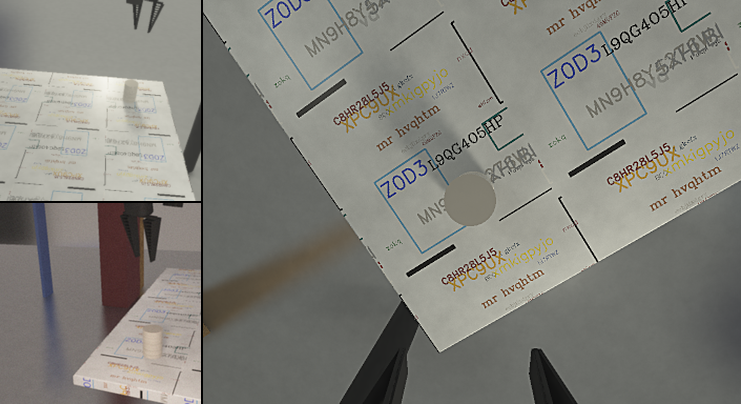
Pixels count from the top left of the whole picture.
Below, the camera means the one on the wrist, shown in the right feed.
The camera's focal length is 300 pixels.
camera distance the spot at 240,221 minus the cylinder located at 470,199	79 centimetres
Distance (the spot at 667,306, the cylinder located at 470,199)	109 centimetres
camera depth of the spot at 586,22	36 centimetres
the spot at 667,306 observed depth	107 centimetres
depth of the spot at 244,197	109 centimetres
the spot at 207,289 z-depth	115 centimetres
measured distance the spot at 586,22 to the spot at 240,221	126 centimetres
